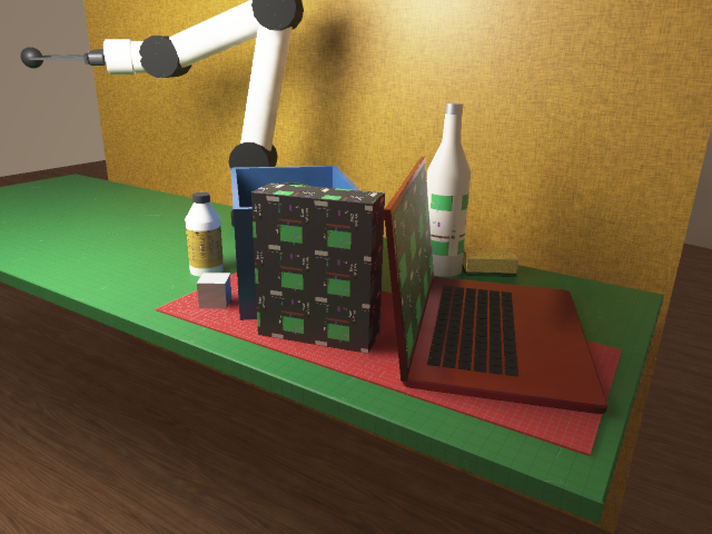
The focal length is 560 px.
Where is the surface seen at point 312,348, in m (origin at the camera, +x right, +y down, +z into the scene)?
(-0.059, 0.111, 0.761)

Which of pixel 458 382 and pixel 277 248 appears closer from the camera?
pixel 458 382

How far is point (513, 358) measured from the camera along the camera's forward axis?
72.1 centimetres

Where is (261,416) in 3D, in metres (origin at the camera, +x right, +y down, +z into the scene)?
(-0.279, 0.443, 1.669)

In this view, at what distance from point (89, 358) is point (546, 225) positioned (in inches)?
62.81

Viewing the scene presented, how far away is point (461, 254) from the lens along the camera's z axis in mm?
1025

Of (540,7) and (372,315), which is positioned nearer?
(372,315)

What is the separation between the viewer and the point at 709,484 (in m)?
1.439

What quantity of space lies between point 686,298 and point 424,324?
88.03 inches

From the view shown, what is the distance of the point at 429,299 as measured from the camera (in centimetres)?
89.1

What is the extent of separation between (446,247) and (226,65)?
85.6 centimetres

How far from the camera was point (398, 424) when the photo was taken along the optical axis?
2.024 ft

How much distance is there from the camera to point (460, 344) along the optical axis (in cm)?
75.6

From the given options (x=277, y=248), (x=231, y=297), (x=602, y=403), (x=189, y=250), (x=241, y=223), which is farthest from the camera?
(x=189, y=250)

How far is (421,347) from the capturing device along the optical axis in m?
0.746

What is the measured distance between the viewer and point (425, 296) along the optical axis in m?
0.860

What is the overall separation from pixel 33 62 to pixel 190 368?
106.4cm
